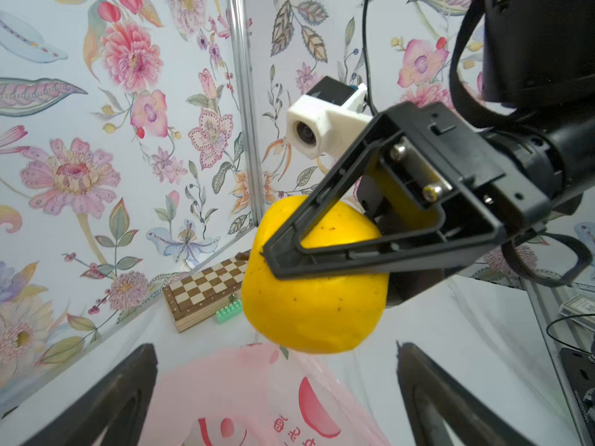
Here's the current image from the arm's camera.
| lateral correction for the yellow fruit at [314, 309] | right |
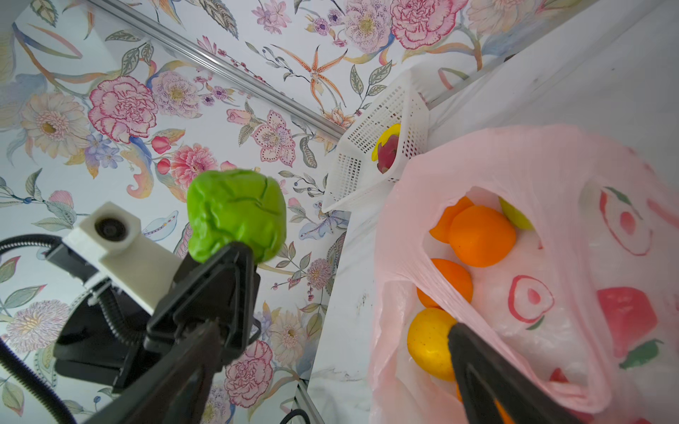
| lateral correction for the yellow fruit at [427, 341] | right |
